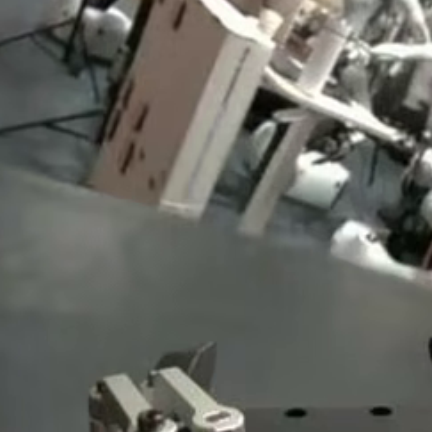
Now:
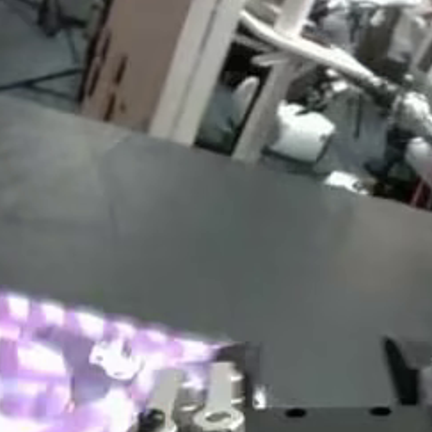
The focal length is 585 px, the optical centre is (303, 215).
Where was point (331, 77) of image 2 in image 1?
[349, 128]
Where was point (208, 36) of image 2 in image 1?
[231, 92]
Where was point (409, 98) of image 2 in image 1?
[427, 156]
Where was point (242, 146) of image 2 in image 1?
[258, 202]
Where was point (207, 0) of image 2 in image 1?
[231, 58]
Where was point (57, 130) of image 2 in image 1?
[79, 211]
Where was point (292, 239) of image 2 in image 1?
[311, 328]
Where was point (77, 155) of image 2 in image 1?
[98, 239]
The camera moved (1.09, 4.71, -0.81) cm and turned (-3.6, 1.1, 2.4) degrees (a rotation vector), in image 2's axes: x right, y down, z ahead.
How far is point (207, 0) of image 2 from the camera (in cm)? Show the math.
In image 1: (231, 58)
Lens distortion: small
Without the rotation = (231, 58) rotated by (3.6, -1.1, -2.4) degrees = (211, 21)
Parallax in y = 21 - 0 = 21 px
Pixels from centre = 21 - 215 = -194 px
Depth = (focal length * move down - pixels from centre * move ahead) / parallax = (585 * 4.71 - (-194) * (-0.81)) / 21 = (2755.35 - 157.14) / 21 = 2598.21 / 21 = 123.7 cm
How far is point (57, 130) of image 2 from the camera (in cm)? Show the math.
In image 1: (79, 211)
Lens distortion: small
Without the rotation = (79, 211) rotated by (3.6, -1.1, -2.4) degrees = (65, 184)
Parallax in y = 184 - 130 = 54 px
Pixels from centre = 184 - 215 = -31 px
Depth = (focal length * move down - pixels from centre * move ahead) / parallax = (585 * 4.71 - (-31) * (-0.81)) / 54 = (2755.35 - 25.11) / 54 = 2730.24 / 54 = 50.6 cm
